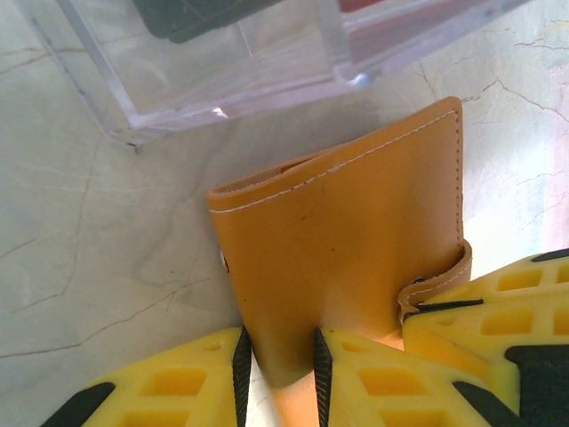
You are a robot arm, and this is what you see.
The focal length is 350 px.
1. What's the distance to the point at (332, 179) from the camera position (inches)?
around 3.1 inches
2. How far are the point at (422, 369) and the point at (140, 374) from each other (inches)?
around 2.1 inches
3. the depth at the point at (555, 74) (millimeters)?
around 155 millimeters
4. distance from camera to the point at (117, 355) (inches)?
around 3.0 inches
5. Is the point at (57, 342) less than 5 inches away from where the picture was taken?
yes
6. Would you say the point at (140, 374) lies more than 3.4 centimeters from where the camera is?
yes
